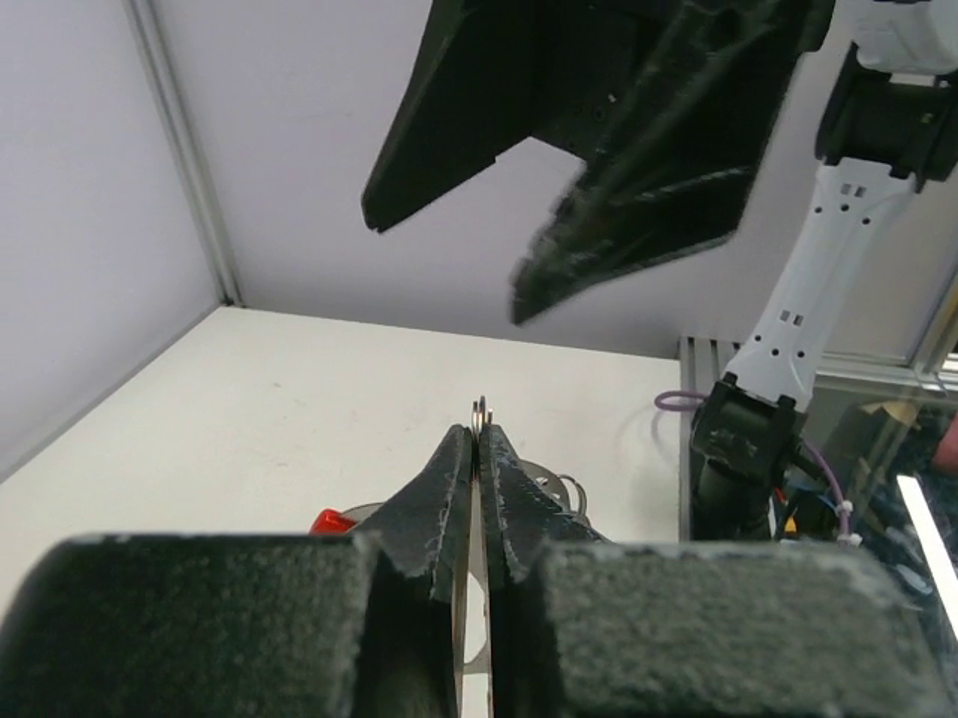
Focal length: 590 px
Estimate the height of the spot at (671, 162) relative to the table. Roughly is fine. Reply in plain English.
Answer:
Measured up from the table, the spot at (671, 162) is at 405 mm.
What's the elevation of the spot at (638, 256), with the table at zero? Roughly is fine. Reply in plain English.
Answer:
Relative to the table, the height of the spot at (638, 256) is 378 mm.
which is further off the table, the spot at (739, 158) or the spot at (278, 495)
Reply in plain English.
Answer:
Of the spot at (739, 158) and the spot at (278, 495), the spot at (739, 158) is higher.
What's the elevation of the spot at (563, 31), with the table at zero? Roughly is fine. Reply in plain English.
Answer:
Measured up from the table, the spot at (563, 31) is at 430 mm.
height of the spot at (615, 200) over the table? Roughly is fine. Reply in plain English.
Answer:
The spot at (615, 200) is 399 mm above the table.
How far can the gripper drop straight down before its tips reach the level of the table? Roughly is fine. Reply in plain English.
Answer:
To bring its tips level with the table, the hand must descend 352 mm.
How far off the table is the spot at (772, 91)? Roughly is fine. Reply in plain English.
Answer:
Relative to the table, the height of the spot at (772, 91) is 422 mm.
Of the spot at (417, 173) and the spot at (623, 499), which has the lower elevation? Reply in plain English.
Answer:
Of the spot at (417, 173) and the spot at (623, 499), the spot at (623, 499) is lower.
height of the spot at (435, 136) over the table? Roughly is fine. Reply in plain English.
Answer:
Relative to the table, the height of the spot at (435, 136) is 404 mm.
